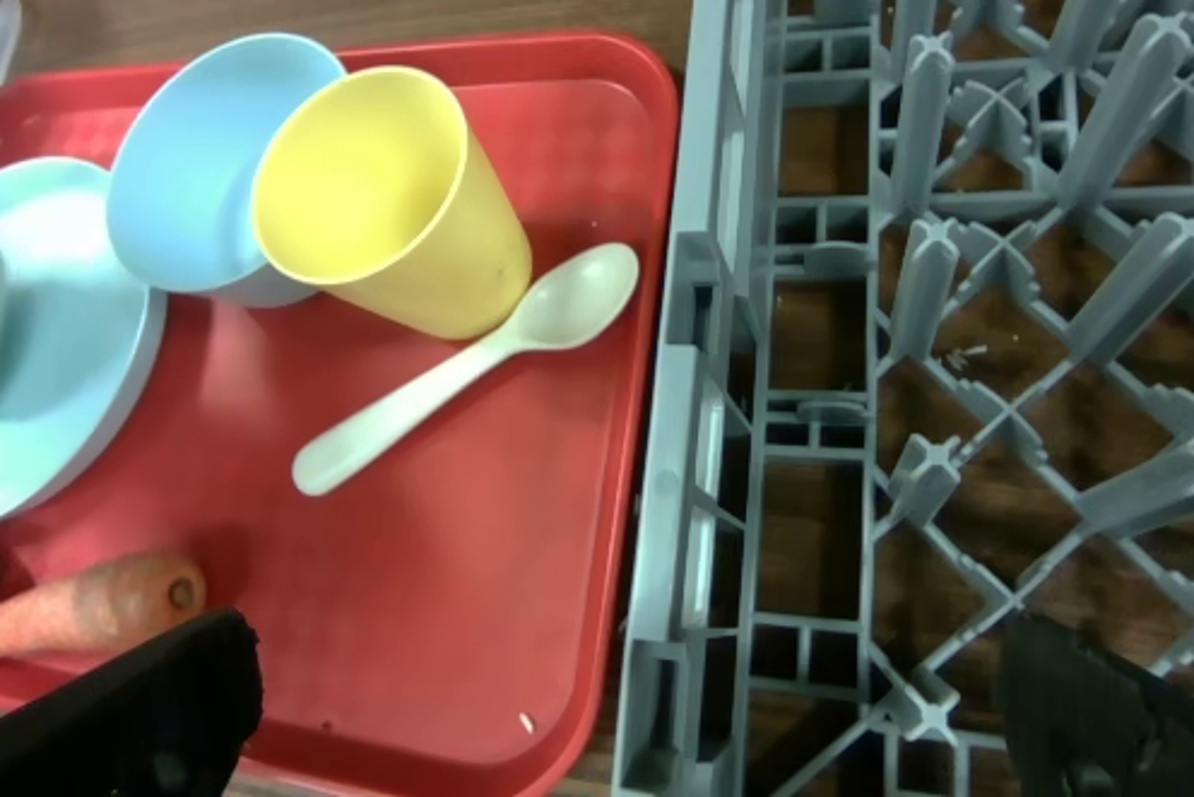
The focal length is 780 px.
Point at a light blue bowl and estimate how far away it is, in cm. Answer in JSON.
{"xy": [213, 119], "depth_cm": 34.7}
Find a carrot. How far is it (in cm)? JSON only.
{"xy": [107, 607], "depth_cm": 28.2}
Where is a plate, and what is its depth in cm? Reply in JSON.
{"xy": [15, 449], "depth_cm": 35.4}
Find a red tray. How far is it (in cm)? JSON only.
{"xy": [422, 583], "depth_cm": 28.6}
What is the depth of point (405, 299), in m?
0.26
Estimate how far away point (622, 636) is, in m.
0.26
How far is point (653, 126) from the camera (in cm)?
31.9
